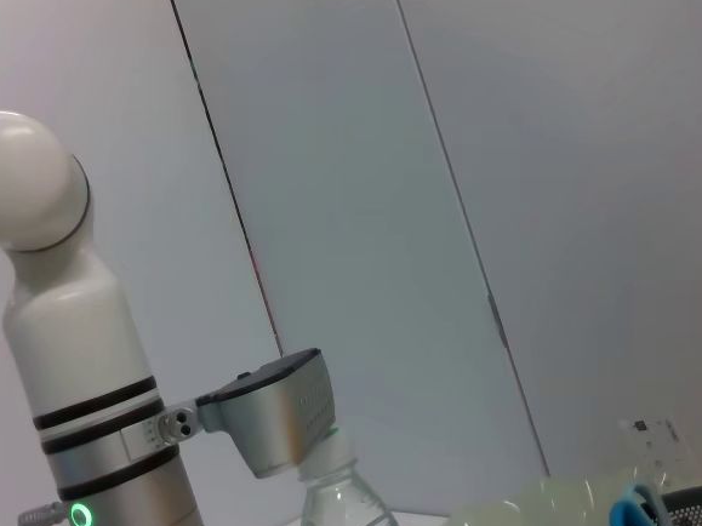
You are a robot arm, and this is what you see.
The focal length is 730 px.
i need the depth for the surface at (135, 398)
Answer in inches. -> ~13.3 in.
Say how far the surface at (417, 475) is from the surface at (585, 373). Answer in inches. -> ~10.7 in.
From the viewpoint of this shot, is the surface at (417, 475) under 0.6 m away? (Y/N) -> N.
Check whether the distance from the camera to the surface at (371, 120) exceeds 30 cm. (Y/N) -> Y.
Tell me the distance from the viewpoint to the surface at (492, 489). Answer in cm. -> ~69.1 cm.
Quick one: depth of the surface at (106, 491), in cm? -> ~32.3 cm.
